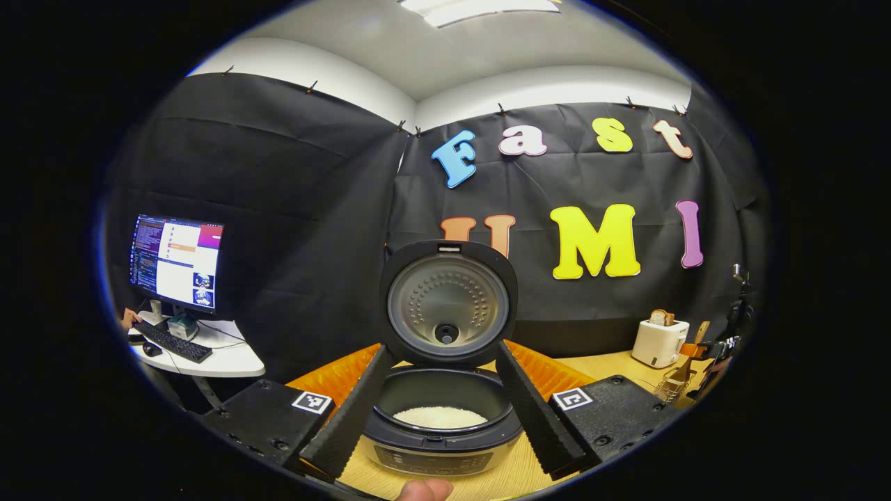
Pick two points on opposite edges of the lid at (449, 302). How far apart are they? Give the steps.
Actual size ≈ 20.9 cm
Opposite edges: (382, 301), (515, 304)
Apparent size = √((515 - 382)² + (304 - 301)²) = 133 px
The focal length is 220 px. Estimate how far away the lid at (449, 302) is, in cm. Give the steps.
Distance from the camera = focal length · actual size / apparent size = 220 · 20.9 / 133 = 34.6 cm
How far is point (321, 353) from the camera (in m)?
0.751
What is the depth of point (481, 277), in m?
0.316
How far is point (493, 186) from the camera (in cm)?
89.0
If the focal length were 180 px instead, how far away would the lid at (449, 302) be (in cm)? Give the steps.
Distance from the camera = focal length · actual size / apparent size = 180 · 20.9 / 133 = 28.3 cm
